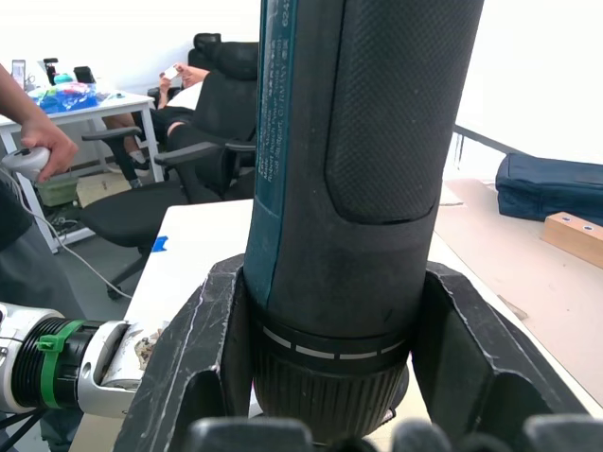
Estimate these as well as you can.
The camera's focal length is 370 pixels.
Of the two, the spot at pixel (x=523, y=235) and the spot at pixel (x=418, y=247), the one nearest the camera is the spot at pixel (x=418, y=247).
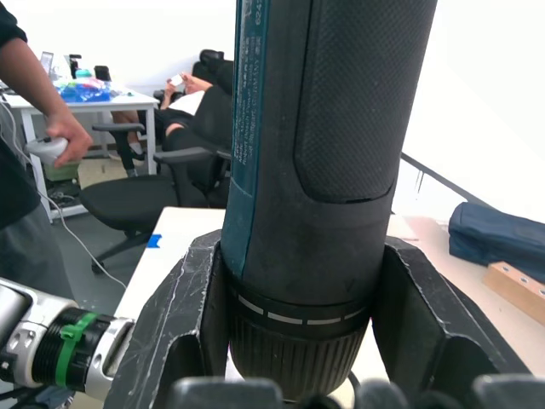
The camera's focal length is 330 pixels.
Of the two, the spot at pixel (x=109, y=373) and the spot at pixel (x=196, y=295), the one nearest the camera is the spot at pixel (x=196, y=295).
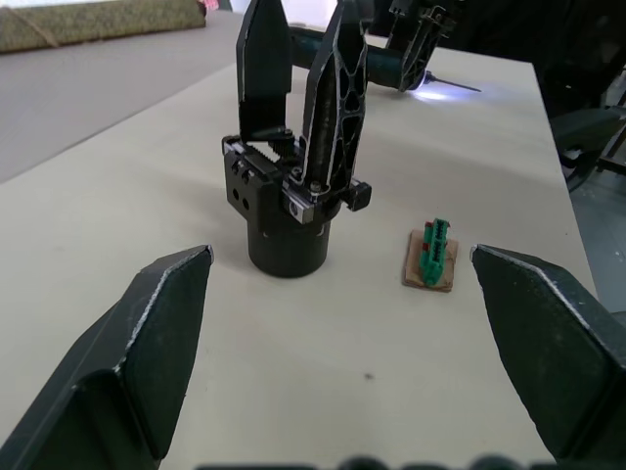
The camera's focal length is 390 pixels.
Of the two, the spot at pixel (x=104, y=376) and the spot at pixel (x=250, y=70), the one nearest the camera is the spot at pixel (x=104, y=376).
